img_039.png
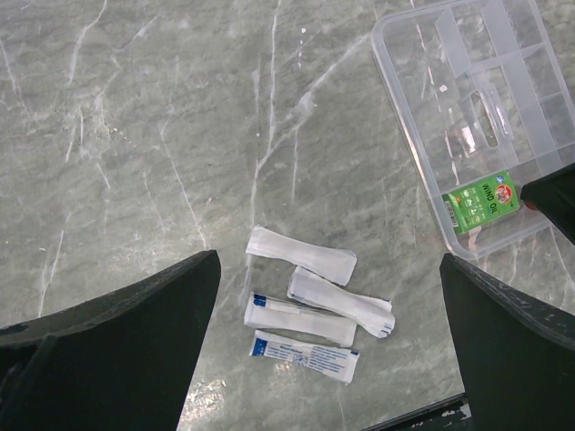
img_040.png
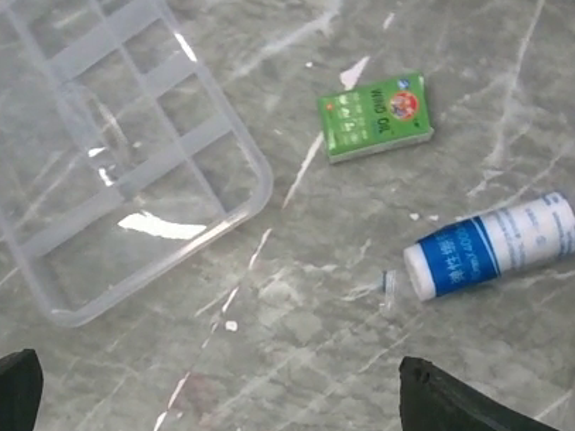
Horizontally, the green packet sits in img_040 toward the right.
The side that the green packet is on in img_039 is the right.
